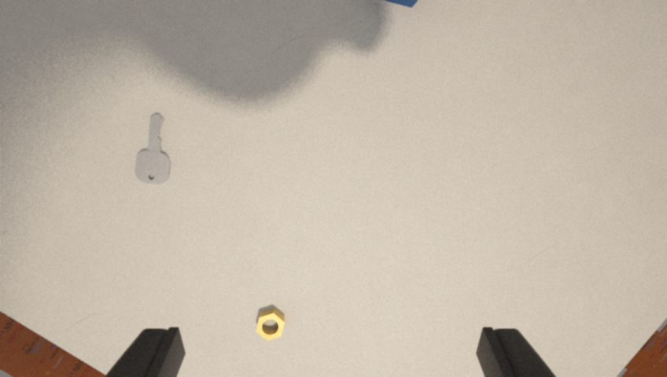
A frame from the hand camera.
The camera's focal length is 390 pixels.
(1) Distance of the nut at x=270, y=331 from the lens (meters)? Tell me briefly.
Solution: The nut at x=270, y=331 lies at roughly 0.301 m from the camera.
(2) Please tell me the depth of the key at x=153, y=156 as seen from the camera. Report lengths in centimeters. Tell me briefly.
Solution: From the lens, the key at x=153, y=156 is about 27.8 cm away.
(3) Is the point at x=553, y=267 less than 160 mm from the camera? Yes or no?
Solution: no
